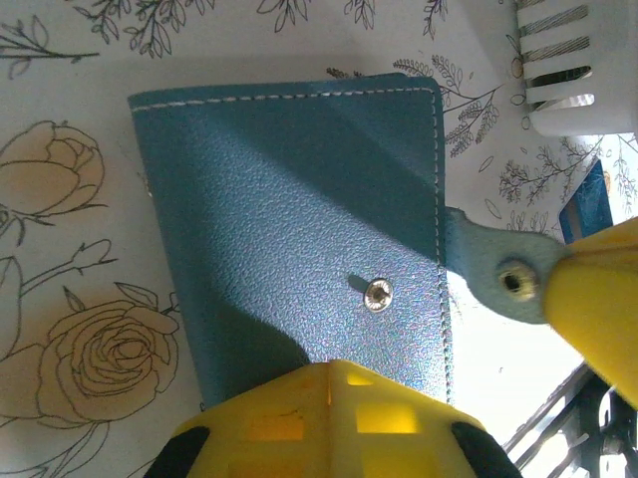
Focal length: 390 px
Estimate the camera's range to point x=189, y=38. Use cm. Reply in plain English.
Depth: 8.3cm.
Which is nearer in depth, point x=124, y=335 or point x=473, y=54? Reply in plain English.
Point x=124, y=335, it seems.
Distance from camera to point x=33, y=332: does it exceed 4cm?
Yes
